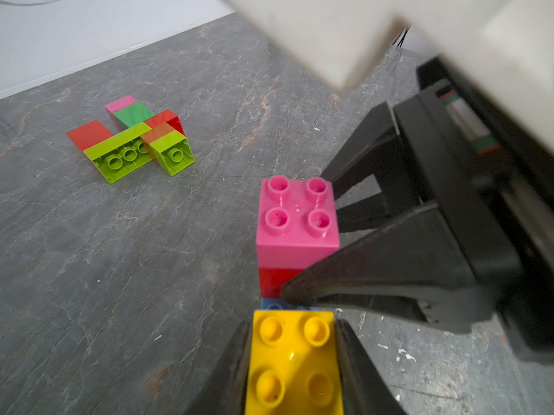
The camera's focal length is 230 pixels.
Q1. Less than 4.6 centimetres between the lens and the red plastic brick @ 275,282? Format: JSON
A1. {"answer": false}

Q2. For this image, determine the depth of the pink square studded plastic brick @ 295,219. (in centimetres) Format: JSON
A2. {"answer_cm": 9.4}

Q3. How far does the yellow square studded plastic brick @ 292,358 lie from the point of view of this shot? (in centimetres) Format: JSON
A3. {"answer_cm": 8.3}

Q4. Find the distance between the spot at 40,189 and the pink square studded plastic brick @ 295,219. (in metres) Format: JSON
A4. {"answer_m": 0.300}

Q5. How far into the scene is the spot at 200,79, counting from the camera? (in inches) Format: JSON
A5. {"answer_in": 15.4}

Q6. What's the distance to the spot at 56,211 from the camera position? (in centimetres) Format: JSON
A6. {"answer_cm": 24.4}

